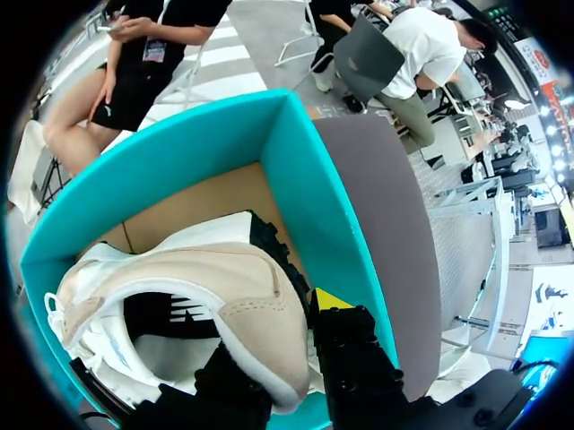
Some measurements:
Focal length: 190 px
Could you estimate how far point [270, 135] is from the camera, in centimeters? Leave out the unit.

17.2

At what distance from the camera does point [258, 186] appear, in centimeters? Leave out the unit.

23.7

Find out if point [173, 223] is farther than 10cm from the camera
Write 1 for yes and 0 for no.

1

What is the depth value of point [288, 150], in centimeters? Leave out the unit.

15.2

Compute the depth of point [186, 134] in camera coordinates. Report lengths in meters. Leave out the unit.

0.107

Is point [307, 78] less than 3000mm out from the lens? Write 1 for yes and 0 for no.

1

